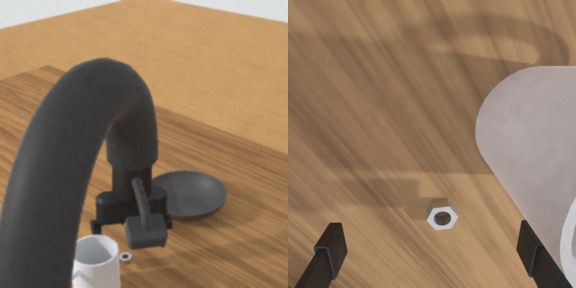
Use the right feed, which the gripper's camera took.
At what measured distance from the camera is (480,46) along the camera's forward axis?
112 mm

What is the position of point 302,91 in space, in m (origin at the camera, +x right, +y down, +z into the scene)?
(-0.075, -0.030, 0.116)

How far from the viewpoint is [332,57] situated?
11.0 centimetres

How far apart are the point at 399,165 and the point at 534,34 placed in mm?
111

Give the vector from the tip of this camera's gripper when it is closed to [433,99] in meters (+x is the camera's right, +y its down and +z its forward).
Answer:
(0.001, -0.079, 0.008)

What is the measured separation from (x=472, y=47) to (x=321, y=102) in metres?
0.092

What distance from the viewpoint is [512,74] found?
4.60 inches

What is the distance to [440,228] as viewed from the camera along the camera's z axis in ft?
0.473

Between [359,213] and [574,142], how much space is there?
14.1 centimetres

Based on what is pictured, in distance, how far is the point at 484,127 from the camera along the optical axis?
0.112 metres

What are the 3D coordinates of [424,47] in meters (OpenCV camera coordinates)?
(-0.004, -0.053, 0.111)

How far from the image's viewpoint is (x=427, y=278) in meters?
0.176

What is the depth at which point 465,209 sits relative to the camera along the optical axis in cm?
15.2

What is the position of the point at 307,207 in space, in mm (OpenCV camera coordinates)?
(-89, 46, 144)

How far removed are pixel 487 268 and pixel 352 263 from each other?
114 mm

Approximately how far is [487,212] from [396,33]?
0.443 ft

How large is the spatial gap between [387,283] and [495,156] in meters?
0.156

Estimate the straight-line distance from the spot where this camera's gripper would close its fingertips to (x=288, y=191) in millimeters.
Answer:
103

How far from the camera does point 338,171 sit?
13.5 centimetres

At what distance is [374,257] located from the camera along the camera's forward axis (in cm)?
16.5
